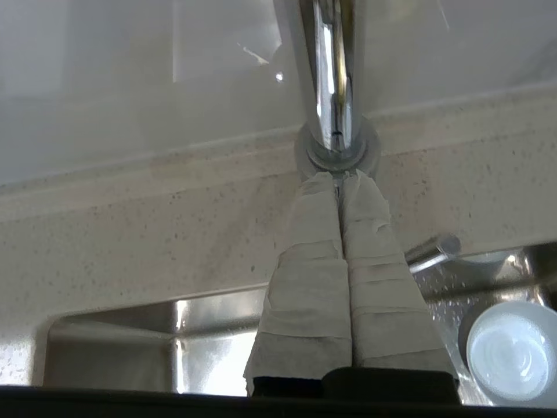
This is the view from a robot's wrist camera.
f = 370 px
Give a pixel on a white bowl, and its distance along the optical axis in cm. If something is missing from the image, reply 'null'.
(525, 354), 40.3 centimeters
